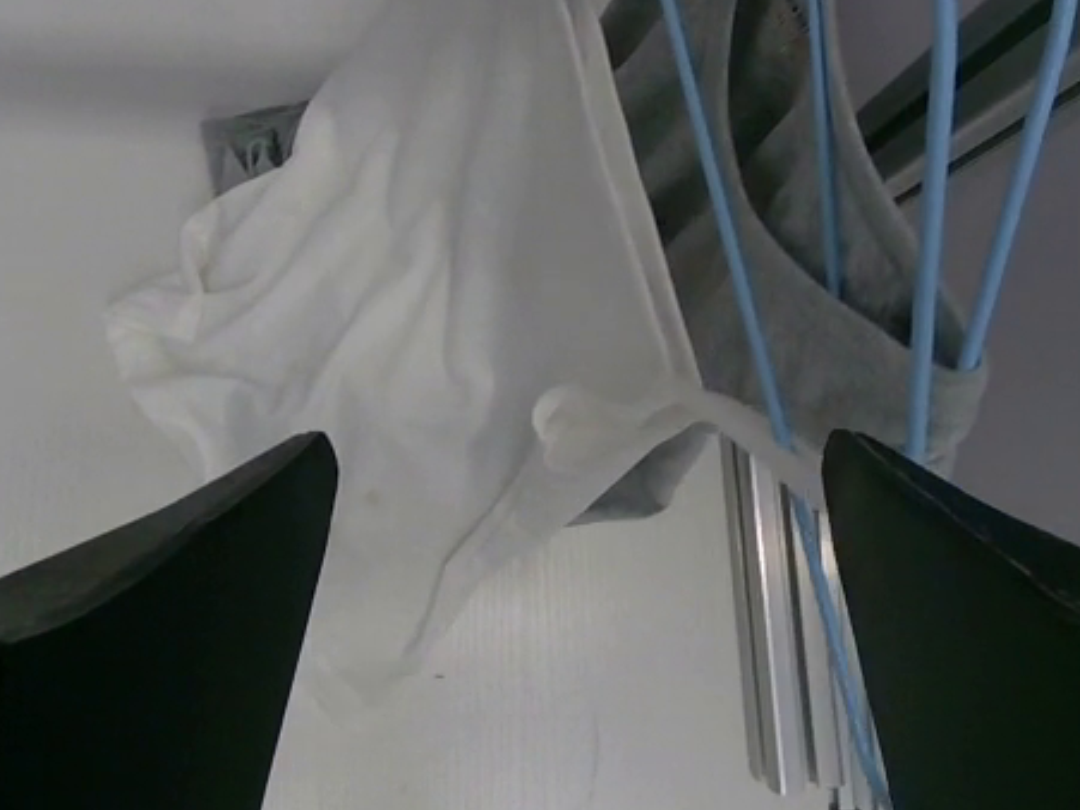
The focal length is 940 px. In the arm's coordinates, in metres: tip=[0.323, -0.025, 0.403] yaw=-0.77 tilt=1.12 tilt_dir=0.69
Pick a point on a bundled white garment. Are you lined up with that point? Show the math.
Bundled white garment: pixel (439, 293)
Spot straight below the gripper: (434, 525)
Offset right in the image ~ -0.005 m
Offset up in the image ~ 0.115 m
Image right, in the arm's axes = (cos(yaw), sin(yaw)) = (cos(-0.77), sin(-0.77)) = (0.718, -0.696)
Image up, in the arm's axes = (-sin(yaw), cos(yaw)) = (0.696, 0.718)
Move = offset right * image right + offset up * image up = -0.005 * (0.718, -0.696) + 0.115 * (0.696, 0.718) = (0.076, 0.086) m
Goal = tip + move = (0.323, -0.025) + (0.076, 0.086) = (0.399, 0.061) m
Length of the move = sqrt(0.076**2 + 0.086**2) = 0.115 m
Lined up (within 0.02 m)? 0.115 >= 0.02, so no
